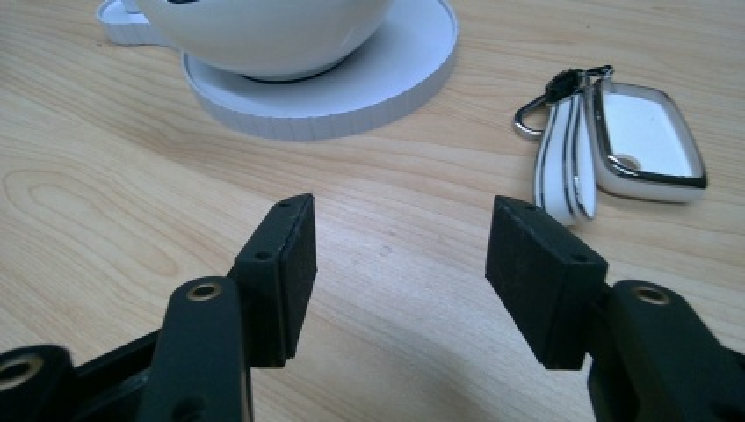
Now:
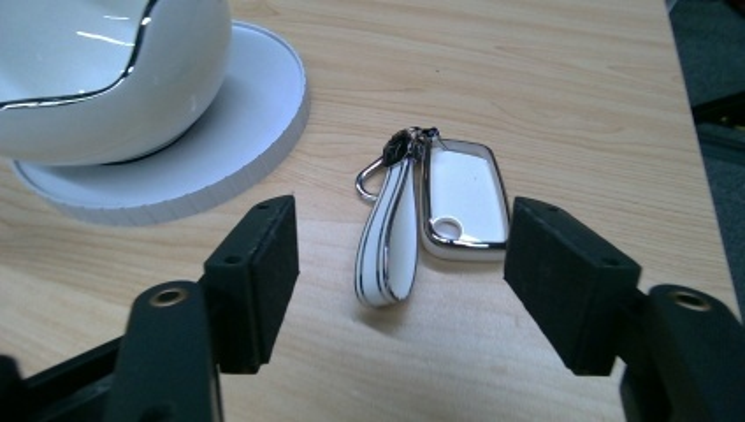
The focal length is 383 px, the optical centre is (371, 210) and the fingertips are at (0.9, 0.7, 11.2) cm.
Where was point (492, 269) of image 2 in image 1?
[674, 210]
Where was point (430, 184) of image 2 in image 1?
[605, 121]
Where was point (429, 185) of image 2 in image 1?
[604, 121]
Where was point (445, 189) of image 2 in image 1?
[617, 128]
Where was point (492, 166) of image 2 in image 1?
[672, 110]
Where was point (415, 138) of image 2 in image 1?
[584, 76]
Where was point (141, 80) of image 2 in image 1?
out of view
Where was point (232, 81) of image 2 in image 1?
[387, 25]
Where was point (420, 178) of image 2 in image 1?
[591, 115]
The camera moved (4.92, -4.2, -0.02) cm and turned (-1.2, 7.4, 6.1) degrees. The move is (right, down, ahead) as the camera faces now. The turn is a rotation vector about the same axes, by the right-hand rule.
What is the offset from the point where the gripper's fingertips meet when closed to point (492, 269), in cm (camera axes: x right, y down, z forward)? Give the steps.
Match in image 1: (674, 210)
Lens distortion: small
Without the rotation = (674, 210) rotated by (1.2, -7.4, -6.1) degrees = (599, 175)
Shift in x = 599 - 492 = 107 px
Pixels from centre = 599 - 371 = 228 px
Depth = (focal length × move right - pixels from centre × move ahead) / shift = (383 × 4.92 - 228 × (-0.02)) / 107 = (1884.36 - (-4.56)) / 107 = 1888.92 / 107 = 17.7 cm
Right of the camera = (x - centre x) × depth / focal length = (492 - 371) × 17.7 / 383 = 5.6 cm
Down from the camera = (y - centre y) × depth / focal length = (269 - 210) × 17.7 / 383 = 2.7 cm
From the fingertips = (right, down, depth) - fingertips = (5.6, 2.7, 17.7) - (0.9, 0.7, 11.2) = (4.7, 2.0, 6.5) cm
Would the fingertips close on that exact spot? no
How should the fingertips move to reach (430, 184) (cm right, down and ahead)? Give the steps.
Match in image 1: (605, 121)
Lens distortion: small
Without the rotation = (605, 121) rotated by (1.2, -7.4, -6.1) degrees = (533, 98)
Shift in x = 533 - 430 = 103 px
Pixels from centre = 533 - 371 = 162 px
Depth = (focal length × move right - pixels from centre × move ahead) / shift = (383 × 4.92 - 162 × (-0.02)) / 103 = (1884.36 - (-3.24)) / 103 = 1887.6 / 103 = 18.3 cm
Right of the camera = (x - centre x) × depth / focal length = (430 - 371) × 18.3 / 383 = 2.8 cm
Down from the camera = (y - centre y) × depth / focal length = (184 - 210) × 18.3 / 383 = -1.2 cm
From the fingertips = (right, down, depth) - fingertips = (2.8, -1.2, 18.3) - (0.9, 0.7, 11.2) = (1.9, -1.9, 7.1) cm
Would the fingertips close on that exact spot? no
